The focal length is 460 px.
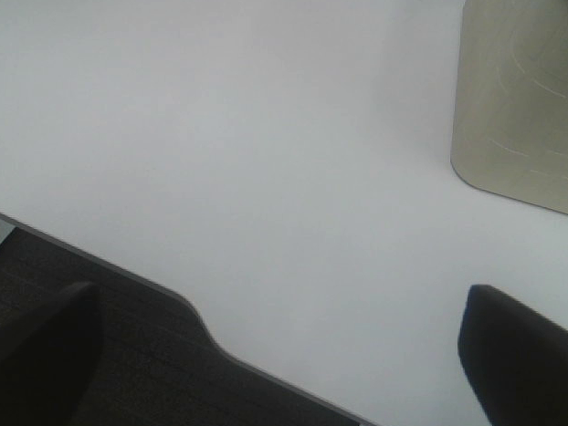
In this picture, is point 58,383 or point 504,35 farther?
point 504,35

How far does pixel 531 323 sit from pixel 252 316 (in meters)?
0.256

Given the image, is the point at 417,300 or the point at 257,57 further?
the point at 257,57

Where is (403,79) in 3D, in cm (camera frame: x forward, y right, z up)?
(49.2, 12.9, 14.4)

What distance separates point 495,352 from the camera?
0.107 metres

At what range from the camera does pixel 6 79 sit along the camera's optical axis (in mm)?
430

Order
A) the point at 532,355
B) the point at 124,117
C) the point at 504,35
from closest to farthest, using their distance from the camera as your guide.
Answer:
the point at 532,355 < the point at 504,35 < the point at 124,117

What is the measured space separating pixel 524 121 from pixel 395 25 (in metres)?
0.263

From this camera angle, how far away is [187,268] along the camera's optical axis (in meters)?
0.351

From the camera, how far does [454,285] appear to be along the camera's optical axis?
1.217 feet

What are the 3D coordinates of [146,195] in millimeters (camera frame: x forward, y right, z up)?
(381, -115, 15)

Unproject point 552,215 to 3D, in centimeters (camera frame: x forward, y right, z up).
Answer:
(41.9, 24.3, -0.2)

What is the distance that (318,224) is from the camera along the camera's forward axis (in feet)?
1.265

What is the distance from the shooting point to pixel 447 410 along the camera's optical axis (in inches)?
12.56

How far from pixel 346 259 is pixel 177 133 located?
19.2cm

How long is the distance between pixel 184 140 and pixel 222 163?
42 millimetres

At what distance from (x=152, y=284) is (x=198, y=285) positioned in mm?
35

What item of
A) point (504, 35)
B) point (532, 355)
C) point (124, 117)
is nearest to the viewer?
point (532, 355)

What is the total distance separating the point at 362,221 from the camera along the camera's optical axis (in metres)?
0.393

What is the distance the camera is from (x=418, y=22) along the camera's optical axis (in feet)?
1.806

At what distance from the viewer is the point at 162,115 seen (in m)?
0.428

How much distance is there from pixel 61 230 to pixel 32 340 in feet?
0.962
